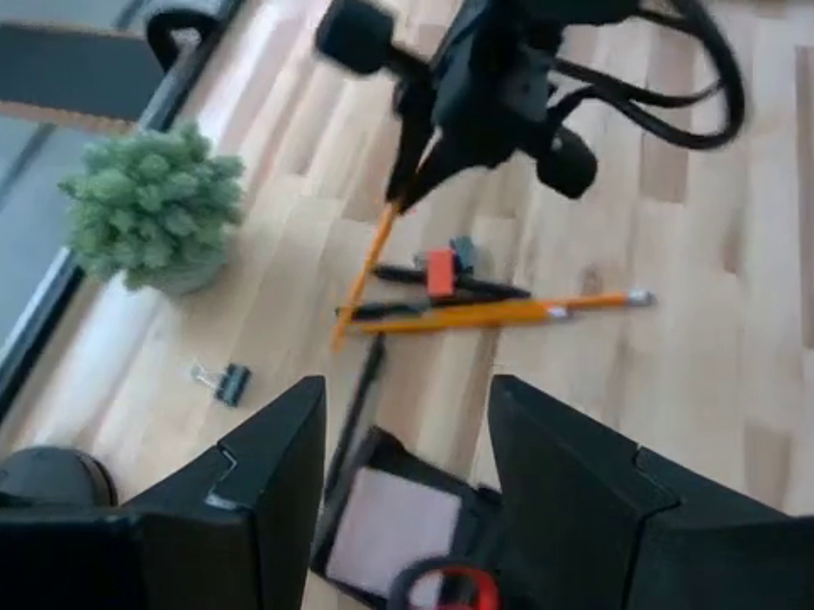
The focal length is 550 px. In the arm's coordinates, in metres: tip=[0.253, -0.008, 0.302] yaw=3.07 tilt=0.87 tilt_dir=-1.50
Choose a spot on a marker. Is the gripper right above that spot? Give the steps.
Marker: pixel (479, 283)
Spot straight below the gripper: (456, 551)
Offset right in the picture ≈ 0.035 m
Offset up in the picture ≈ 0.210 m
Picture right, in the arm's axes = (cos(yaw), sin(yaw)) = (cos(3.07), sin(3.07)) = (-0.997, 0.072)
Picture up, in the arm's axes = (-sin(yaw), cos(yaw)) = (-0.072, -0.997)
Move = offset right · picture right + offset up · picture up = 0.035 · (-0.997, 0.072) + 0.210 · (-0.072, -0.997) = (-0.050, -0.207) m
Goal = tip + move = (0.253, -0.008) + (-0.050, -0.207) = (0.203, -0.215) m
Distance to move = √((-0.050)² + (-0.207)²) = 0.213 m
Lined up (within 0.02 m)? 0.213 ≥ 0.02, so no
